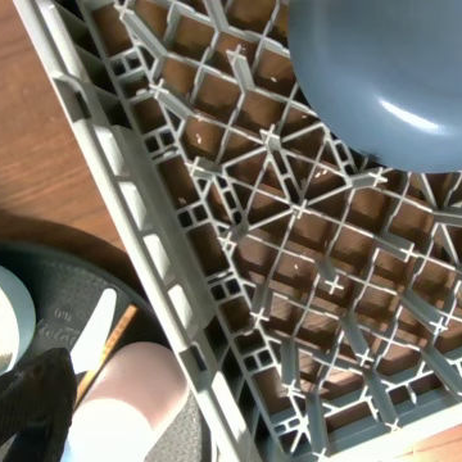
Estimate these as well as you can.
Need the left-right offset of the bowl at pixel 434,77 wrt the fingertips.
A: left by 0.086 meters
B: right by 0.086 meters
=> B
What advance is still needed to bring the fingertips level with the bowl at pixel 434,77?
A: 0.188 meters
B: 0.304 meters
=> A
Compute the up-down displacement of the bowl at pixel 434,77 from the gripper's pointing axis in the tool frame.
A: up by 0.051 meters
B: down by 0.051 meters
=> A
